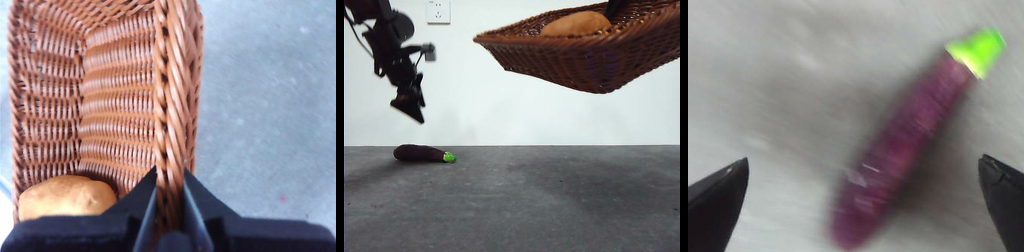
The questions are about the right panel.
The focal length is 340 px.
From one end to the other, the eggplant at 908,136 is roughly 18 cm.
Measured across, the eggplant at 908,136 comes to 3 cm.
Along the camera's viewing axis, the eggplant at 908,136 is 23 cm out.
